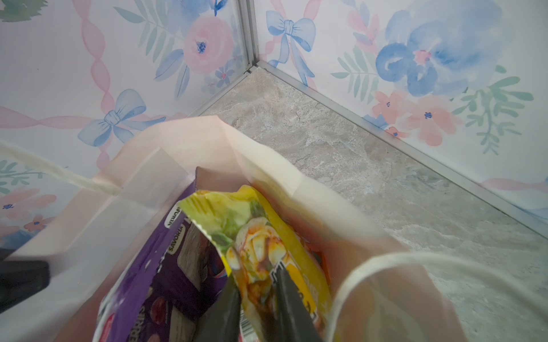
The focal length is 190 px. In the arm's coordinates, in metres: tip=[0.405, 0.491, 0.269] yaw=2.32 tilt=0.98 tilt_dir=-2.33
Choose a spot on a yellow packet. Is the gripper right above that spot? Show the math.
Yellow packet: pixel (236, 219)
Where the gripper would land: (257, 280)
Offset right in the picture ≈ -0.010 m
Offset up in the picture ≈ 0.027 m
Picture right, in the arm's axes = (cos(yaw), sin(yaw)) = (cos(2.32), sin(2.32)) = (-0.681, 0.732)
Picture up, in the arm's axes = (-sin(yaw), cos(yaw)) = (-0.732, -0.681)
Move = offset right × picture right + offset up × picture up = -0.010 × (-0.681, 0.732) + 0.027 × (-0.732, -0.681) = (-0.013, -0.026) m
New position = tip + move = (0.405, 0.491) + (-0.013, -0.026) = (0.392, 0.465) m
Length of the move = √((-0.013)² + (-0.026)²) = 0.029 m
Lined up (within 0.02 m)? 0.029 ≥ 0.02, so no
